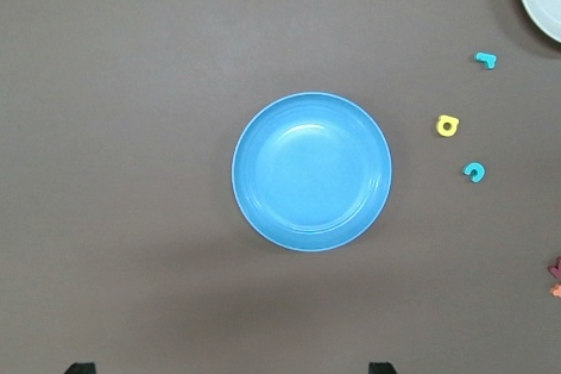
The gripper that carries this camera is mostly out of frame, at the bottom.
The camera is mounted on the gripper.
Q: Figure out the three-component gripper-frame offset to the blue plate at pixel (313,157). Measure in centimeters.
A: right: 7.3, up: 7.6, forward: 42.6
